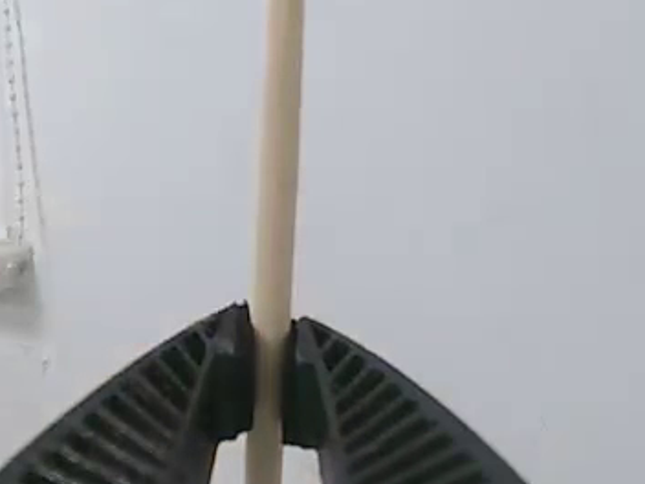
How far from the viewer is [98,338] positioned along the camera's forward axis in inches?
22.55

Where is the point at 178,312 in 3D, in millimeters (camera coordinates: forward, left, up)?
(534, 92, -45)

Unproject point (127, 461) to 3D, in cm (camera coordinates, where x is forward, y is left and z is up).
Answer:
(9.2, 2.1, -2.3)

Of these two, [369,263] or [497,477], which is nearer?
[497,477]

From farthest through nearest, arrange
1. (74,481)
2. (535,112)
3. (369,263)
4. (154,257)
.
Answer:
1. (154,257)
2. (369,263)
3. (535,112)
4. (74,481)

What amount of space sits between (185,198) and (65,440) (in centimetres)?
42.5

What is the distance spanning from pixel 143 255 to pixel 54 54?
0.150 meters

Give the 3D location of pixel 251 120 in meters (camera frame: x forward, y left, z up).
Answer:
(0.480, 0.041, 0.071)

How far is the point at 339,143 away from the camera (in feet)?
1.494

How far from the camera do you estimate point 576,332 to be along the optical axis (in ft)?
1.357

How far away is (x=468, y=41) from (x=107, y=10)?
244 millimetres

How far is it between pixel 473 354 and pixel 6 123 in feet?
1.187

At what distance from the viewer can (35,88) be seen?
562mm

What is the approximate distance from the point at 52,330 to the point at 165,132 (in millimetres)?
179

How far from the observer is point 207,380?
109mm

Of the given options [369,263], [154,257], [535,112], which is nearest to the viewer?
[535,112]

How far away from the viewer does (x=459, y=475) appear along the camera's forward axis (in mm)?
92

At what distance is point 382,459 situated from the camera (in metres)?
0.096

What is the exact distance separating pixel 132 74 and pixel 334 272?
0.601 ft

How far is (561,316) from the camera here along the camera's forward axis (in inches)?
16.36

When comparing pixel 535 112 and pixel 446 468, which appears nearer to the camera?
pixel 446 468

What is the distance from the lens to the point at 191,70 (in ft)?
1.625
